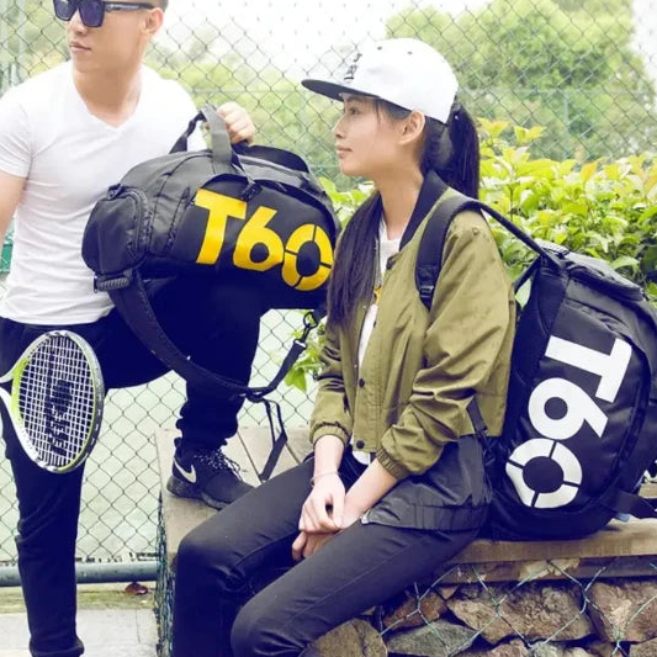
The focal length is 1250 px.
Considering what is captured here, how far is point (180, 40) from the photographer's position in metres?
4.68

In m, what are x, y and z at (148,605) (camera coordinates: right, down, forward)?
(-0.65, 1.00, 4.48)

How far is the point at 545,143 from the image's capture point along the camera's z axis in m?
15.1

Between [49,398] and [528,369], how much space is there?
1.14 meters

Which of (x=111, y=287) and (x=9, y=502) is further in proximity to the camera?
(x=9, y=502)

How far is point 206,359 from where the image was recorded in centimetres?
328

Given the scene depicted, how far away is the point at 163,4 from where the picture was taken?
10.5 feet

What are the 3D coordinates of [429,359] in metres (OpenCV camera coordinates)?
(0.22, 0.07, 2.73)

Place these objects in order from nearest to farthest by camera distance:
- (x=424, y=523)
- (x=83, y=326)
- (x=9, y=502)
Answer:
1. (x=424, y=523)
2. (x=83, y=326)
3. (x=9, y=502)

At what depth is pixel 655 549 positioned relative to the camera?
3.00 metres

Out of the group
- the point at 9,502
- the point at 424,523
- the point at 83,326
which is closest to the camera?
the point at 424,523

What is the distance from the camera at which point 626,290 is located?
2.83 meters

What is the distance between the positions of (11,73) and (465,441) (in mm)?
3434

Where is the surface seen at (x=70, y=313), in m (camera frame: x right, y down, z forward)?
(-0.67, -0.04, 3.22)

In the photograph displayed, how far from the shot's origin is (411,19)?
490 centimetres

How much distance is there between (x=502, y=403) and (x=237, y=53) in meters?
2.29

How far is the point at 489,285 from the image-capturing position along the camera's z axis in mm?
2725

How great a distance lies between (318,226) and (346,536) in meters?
0.89

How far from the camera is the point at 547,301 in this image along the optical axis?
283cm

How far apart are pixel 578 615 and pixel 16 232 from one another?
174 centimetres

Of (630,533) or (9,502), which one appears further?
(9,502)

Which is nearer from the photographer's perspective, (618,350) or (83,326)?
(618,350)

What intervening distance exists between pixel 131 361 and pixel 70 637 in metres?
0.79
